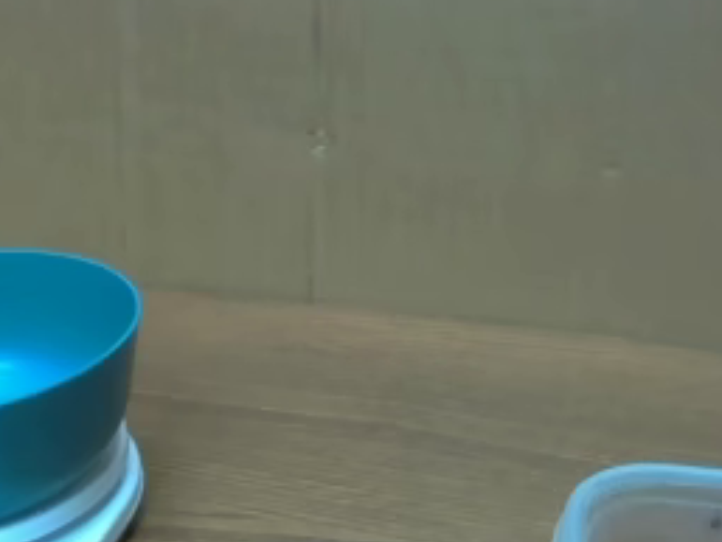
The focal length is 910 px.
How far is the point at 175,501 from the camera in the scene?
1.405 feet

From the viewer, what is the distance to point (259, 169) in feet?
2.094

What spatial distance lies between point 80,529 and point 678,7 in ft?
1.435

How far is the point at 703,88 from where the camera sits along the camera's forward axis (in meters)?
0.562

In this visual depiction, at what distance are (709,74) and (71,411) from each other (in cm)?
42.0

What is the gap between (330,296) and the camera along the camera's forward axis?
660mm

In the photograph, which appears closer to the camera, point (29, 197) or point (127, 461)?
point (127, 461)

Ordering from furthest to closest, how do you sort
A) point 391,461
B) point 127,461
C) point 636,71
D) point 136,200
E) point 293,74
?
point 136,200
point 293,74
point 636,71
point 391,461
point 127,461

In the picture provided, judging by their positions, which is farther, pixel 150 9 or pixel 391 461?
pixel 150 9

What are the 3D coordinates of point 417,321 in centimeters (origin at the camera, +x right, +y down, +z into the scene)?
(3.8, 3.6, 63.8)

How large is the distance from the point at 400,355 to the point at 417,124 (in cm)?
15.1

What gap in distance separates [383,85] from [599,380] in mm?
231

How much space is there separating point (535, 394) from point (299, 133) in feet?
0.771

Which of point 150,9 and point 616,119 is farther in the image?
point 150,9

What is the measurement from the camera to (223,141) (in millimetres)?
637

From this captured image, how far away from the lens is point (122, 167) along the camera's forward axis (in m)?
0.660

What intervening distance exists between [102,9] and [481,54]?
0.851ft

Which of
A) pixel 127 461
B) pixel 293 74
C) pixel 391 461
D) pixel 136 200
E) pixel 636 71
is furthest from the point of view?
pixel 136 200

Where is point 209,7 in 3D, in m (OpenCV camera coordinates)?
(-0.101, -0.174, 0.608)

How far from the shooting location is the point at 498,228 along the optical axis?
2.024 feet

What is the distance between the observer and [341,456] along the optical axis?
0.472 metres

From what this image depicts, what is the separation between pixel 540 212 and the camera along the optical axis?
0.607m

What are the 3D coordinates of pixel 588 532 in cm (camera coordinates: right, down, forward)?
(7.7, 9.0, 31.3)
